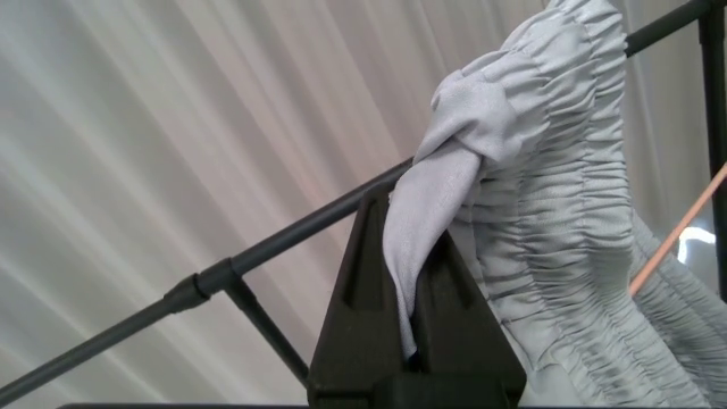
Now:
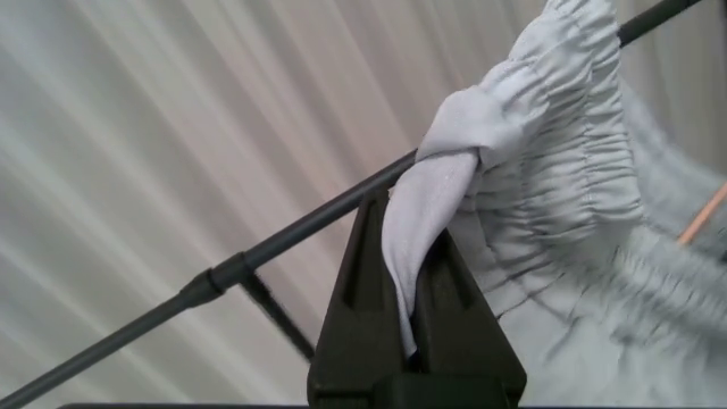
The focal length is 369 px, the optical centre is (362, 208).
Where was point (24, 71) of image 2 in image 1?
[7, 67]
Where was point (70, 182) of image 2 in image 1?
[54, 182]
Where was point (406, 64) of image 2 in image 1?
[399, 69]
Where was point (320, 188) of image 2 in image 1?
[311, 192]
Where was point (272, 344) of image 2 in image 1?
[259, 350]
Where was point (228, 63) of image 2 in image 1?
[219, 64]
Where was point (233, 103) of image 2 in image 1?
[223, 105]
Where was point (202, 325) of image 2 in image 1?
[188, 331]
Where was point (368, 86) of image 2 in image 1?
[361, 91]
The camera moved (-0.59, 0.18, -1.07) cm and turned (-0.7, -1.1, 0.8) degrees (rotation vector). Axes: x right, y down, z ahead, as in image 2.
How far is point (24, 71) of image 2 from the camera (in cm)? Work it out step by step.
Match in image 1: (7, 67)
Lens distortion: too large to triangulate
Depth by eye ~ 85.5 cm
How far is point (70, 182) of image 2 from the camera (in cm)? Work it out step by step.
Match in image 1: (54, 182)
Lens distortion: small
Without the rotation = (54, 182) rotated by (0.7, 1.1, -0.8) degrees = (65, 182)
Shift in x = 65 - 70 = -5 px, too small to triangulate
Depth by eye ~ 95.7 cm
